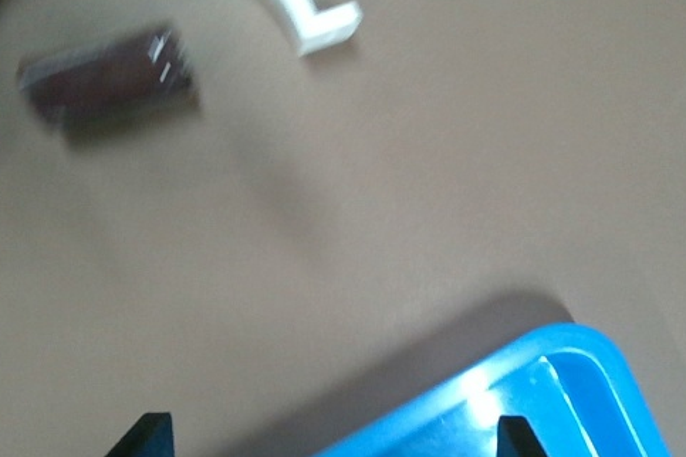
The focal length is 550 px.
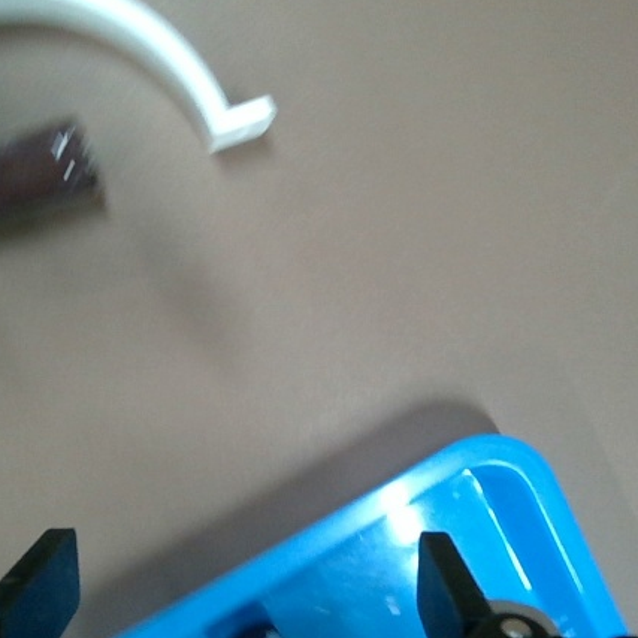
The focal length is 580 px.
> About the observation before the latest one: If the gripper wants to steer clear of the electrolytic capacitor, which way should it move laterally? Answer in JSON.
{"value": "right"}
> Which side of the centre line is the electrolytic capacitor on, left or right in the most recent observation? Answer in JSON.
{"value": "left"}
